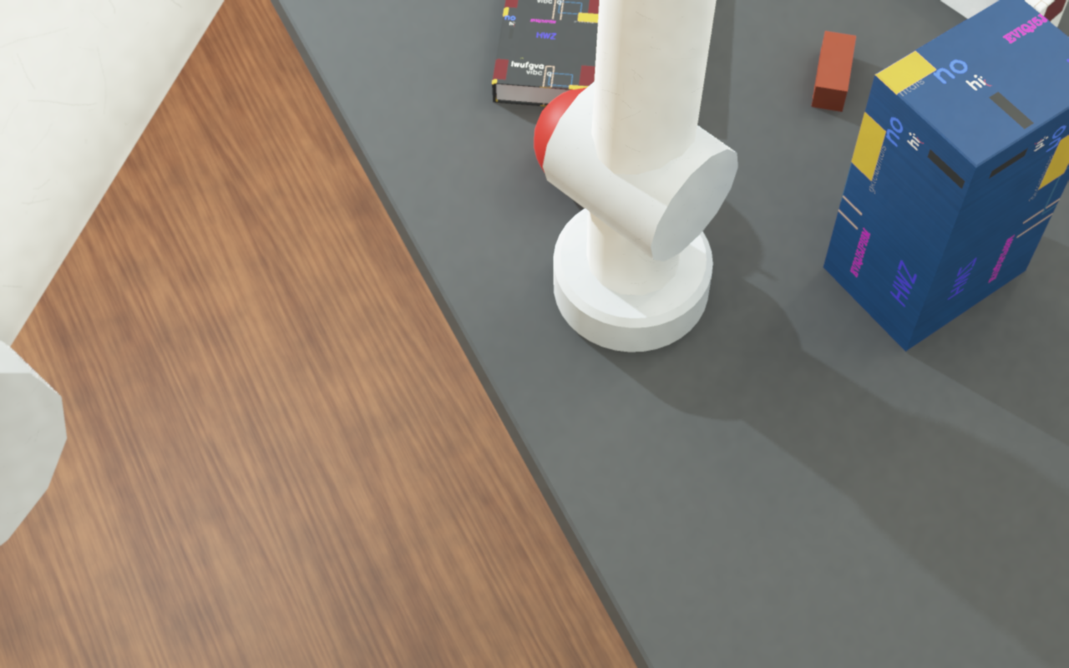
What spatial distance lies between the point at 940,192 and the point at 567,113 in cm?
19.7

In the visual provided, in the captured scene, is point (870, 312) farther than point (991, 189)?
Yes

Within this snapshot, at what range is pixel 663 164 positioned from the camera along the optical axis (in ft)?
2.552

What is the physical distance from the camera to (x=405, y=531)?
5.538 feet

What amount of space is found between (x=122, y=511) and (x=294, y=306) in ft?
1.044

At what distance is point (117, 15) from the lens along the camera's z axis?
1.118ft

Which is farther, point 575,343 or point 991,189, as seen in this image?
point 575,343

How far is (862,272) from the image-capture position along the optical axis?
893 millimetres

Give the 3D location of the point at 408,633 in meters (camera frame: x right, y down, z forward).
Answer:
(-0.134, 0.319, 1.627)

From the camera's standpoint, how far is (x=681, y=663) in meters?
0.802

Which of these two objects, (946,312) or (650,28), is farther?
(946,312)

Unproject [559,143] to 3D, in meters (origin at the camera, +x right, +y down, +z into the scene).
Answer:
(0.013, -0.101, 0.805)

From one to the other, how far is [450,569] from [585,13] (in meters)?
0.811

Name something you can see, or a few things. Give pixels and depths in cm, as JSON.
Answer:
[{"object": "box", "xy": [955, 170], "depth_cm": 76.3}]

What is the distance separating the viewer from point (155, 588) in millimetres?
1657

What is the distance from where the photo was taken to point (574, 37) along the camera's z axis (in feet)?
3.291

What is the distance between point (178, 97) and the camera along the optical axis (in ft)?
6.613

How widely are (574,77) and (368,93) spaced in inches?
5.37
